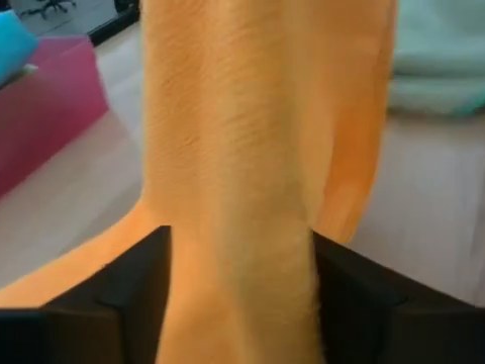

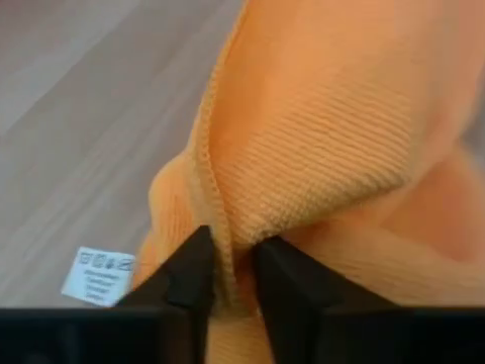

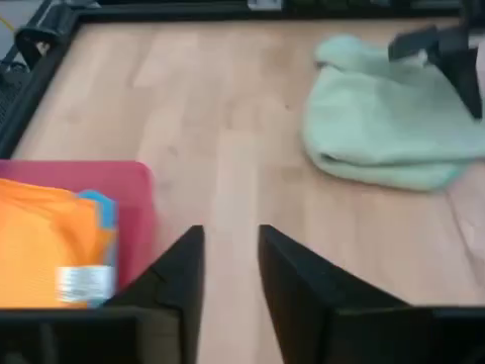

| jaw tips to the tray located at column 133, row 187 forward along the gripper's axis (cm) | 17.3 |
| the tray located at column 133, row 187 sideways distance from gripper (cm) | 7.1 to the left |
